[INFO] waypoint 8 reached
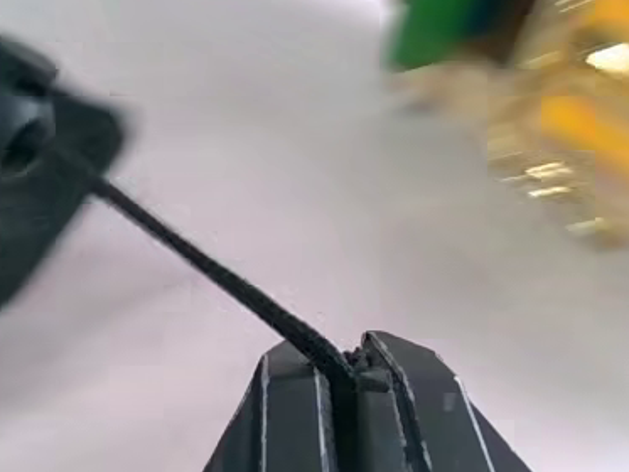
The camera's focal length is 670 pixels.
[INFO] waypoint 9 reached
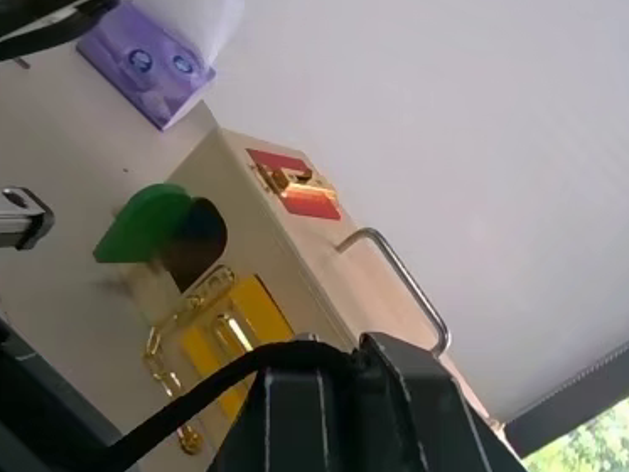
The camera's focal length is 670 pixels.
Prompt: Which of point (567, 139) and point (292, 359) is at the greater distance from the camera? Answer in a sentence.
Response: Of the two, point (567, 139) and point (292, 359), the farther is point (567, 139).

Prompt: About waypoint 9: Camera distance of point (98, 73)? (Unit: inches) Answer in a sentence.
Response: From the lens, point (98, 73) is about 25.5 in away.

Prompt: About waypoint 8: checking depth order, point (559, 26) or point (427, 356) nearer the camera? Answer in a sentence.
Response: Looking at point (559, 26) and point (427, 356), the camera sits closer to point (427, 356).

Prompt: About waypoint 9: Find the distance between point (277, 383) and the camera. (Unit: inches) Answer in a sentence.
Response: Point (277, 383) appears at a camera distance of 3.0 in.

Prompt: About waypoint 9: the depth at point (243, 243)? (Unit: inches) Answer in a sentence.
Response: Along the camera's viewing axis, point (243, 243) is 15.9 in out.

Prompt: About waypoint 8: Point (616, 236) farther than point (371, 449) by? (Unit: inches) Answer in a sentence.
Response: How much farther point (616, 236) is than point (371, 449) from the camera: 9.7 in.

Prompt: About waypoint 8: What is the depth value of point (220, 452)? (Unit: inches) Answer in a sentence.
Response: Looking through the camera, point (220, 452) is about 2.7 in away.

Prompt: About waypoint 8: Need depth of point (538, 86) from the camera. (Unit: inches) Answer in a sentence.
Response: In camera coordinates, point (538, 86) has a depth of 12.9 in.

